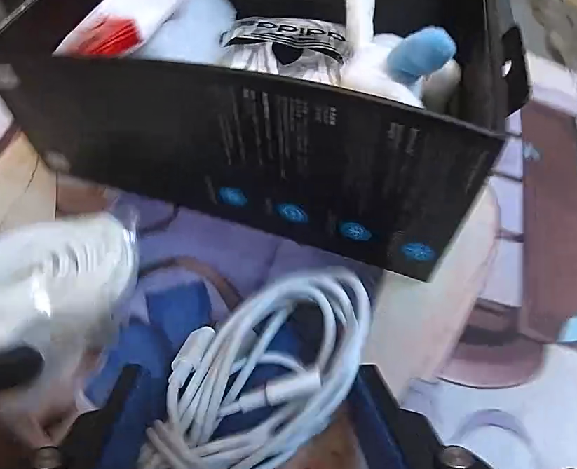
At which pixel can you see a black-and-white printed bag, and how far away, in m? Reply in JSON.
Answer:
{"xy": [287, 40], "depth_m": 0.166}

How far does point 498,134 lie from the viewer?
0.091 meters

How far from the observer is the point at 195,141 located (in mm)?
126

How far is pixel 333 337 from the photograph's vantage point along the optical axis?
0.426ft

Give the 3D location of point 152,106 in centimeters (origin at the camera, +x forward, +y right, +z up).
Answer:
(11.7, -3.9, 3.8)

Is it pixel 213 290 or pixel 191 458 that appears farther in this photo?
pixel 213 290

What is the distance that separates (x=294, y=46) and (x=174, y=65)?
0.254 feet

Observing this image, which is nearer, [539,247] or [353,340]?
[353,340]

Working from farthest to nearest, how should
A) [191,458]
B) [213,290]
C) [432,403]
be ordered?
[213,290], [432,403], [191,458]

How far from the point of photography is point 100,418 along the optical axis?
8.5 centimetres

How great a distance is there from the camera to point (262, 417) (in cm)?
12.0

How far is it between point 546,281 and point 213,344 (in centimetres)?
13.0

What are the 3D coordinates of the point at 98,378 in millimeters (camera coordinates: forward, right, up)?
(132, -65, -49)

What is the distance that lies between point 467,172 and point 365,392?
2.41 inches

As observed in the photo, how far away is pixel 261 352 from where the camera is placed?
12.9cm

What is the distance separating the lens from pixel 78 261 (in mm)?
135

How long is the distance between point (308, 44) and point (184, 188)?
3.09 inches

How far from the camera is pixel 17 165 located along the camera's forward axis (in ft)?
0.617
